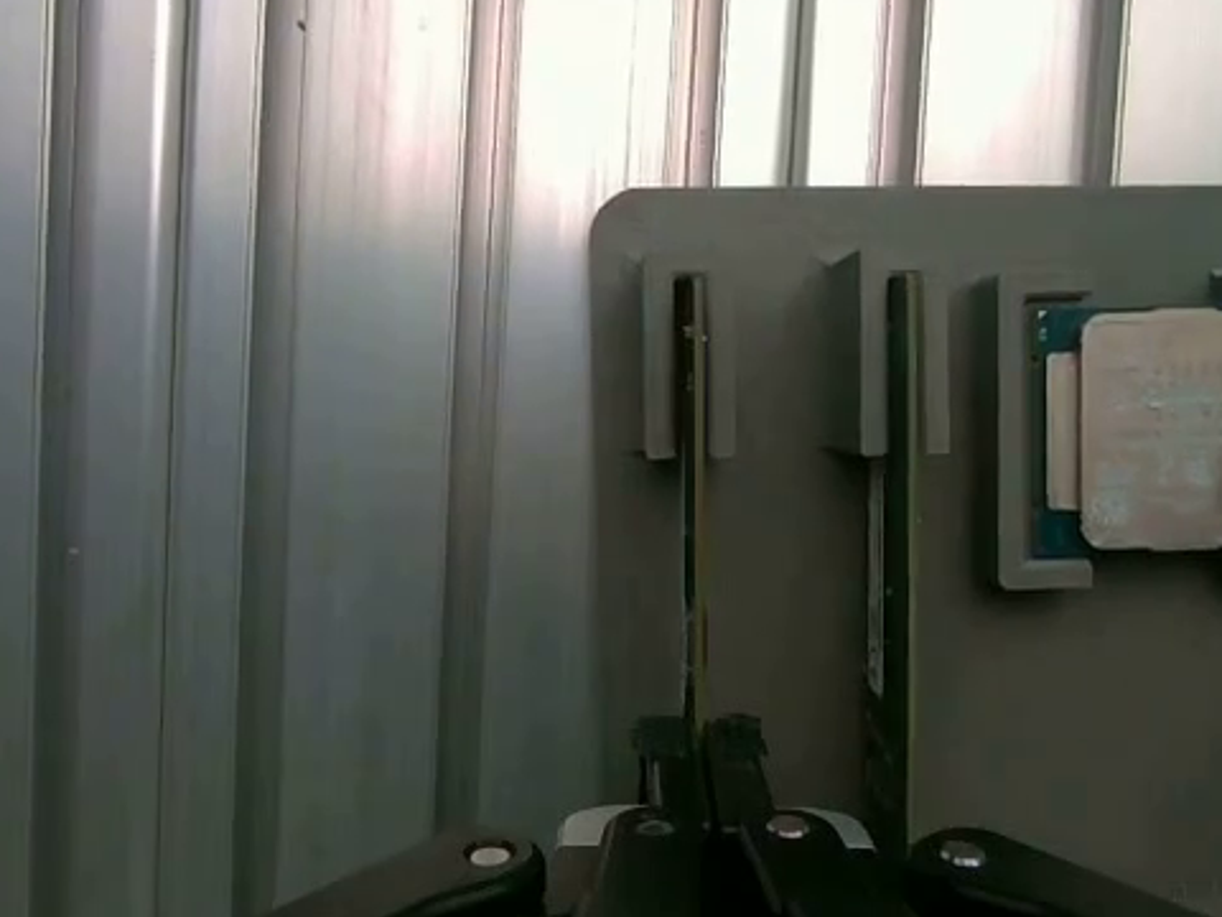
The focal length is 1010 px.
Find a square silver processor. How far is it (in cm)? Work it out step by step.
Position in the image: (1190, 444)
Endpoints: (1177, 309), (1177, 548)
Size in the image = 548 − 309 = 239 px
Real size ≈ 4.3 cm
Depth = focal length × real size / size in the image = 1010 × 4.3 / 239 = 18.2 cm
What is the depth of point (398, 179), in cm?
19.5
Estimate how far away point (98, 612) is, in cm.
19.5
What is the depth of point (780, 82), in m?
0.196
